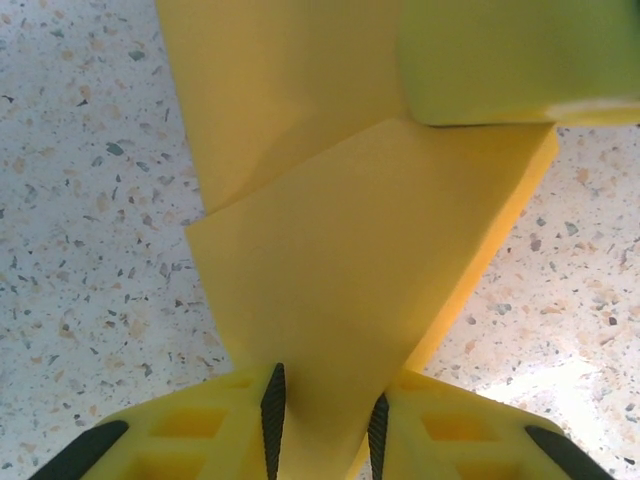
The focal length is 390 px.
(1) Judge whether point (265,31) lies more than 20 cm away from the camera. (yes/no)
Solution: No.
